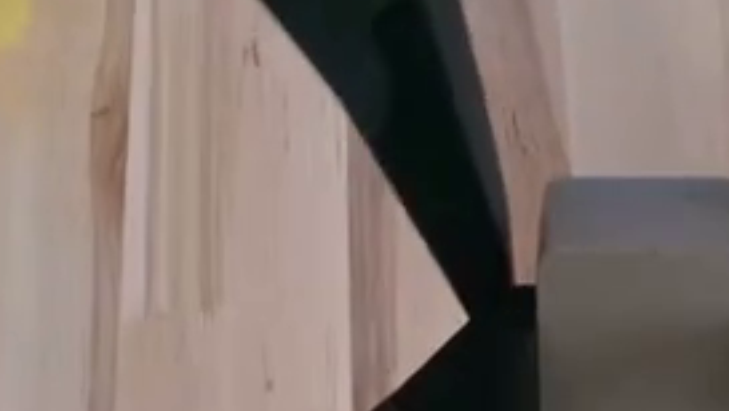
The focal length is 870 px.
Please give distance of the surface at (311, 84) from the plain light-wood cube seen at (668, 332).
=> 28.6 cm
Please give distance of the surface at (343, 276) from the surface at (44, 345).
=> 11.5 cm
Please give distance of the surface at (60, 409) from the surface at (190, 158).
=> 10.4 cm
